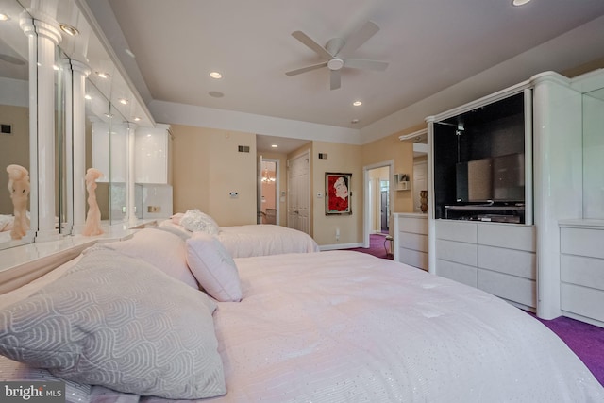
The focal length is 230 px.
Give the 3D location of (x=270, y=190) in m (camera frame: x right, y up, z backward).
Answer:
(-1.11, 0.40, -8.08)

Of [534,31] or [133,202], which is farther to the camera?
[133,202]

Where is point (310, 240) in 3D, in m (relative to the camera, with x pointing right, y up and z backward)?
(0.11, -0.54, -3.21)

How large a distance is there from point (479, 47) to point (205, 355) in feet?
12.4

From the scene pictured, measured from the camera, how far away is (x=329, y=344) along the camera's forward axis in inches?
29.1

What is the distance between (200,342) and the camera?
1.89 ft

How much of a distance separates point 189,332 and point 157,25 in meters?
2.98

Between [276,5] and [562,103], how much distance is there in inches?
112

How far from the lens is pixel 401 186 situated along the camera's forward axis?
4.39m

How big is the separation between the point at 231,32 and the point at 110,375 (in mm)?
2919

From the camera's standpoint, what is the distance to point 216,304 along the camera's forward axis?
1.01 m

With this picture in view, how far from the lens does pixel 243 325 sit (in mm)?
857

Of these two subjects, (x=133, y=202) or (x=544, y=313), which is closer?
(x=544, y=313)

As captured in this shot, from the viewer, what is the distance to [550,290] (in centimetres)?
209

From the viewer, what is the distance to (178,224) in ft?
9.11

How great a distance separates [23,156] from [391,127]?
4990 millimetres

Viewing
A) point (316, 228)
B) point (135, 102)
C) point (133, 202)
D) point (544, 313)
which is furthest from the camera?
point (316, 228)

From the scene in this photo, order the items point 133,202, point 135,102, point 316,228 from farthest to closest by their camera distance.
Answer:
point 316,228 > point 133,202 > point 135,102

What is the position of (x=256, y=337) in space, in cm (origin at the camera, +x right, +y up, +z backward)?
(-15, -46, -78)

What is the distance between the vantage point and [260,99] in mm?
4012

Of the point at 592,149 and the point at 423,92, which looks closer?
the point at 592,149

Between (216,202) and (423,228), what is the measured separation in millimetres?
3664

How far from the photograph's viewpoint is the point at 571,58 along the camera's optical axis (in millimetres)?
2404
